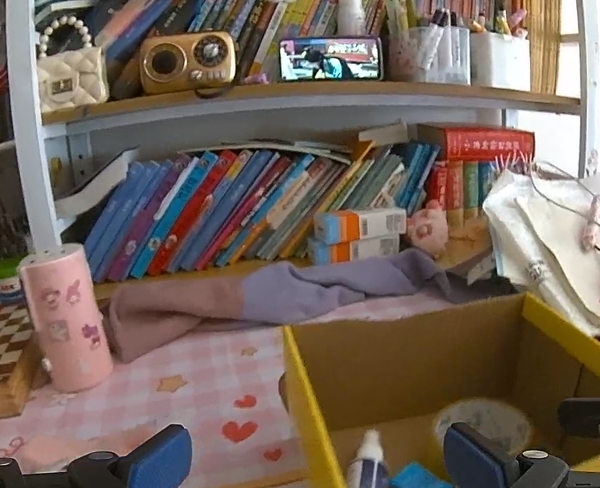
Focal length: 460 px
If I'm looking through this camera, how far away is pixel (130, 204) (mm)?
703 millimetres, roughly.
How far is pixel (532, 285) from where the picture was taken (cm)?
Roughly 54.1 centimetres from the viewpoint.
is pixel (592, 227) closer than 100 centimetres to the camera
Yes
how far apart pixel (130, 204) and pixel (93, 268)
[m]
The distance is about 0.121 metres.
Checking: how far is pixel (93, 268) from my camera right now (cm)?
I'd say 70.8 centimetres.
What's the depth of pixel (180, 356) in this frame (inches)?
21.9 inches from the camera.
